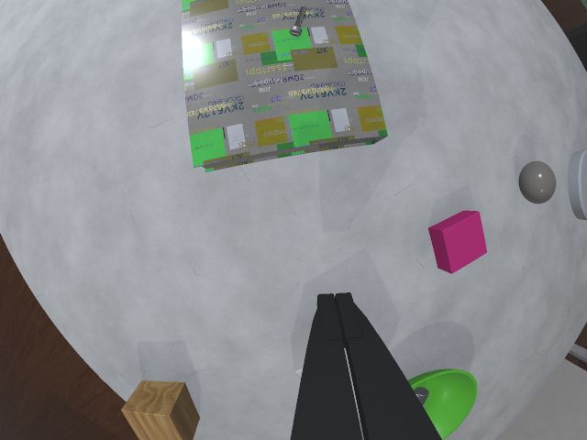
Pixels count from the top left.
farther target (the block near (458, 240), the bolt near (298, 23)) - The block
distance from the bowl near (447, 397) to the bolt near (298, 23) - 0.341m
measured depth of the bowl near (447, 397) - 0.193m
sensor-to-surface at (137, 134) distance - 0.167m
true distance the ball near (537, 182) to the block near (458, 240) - 0.102m
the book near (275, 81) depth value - 0.145m
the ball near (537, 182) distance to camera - 0.159m
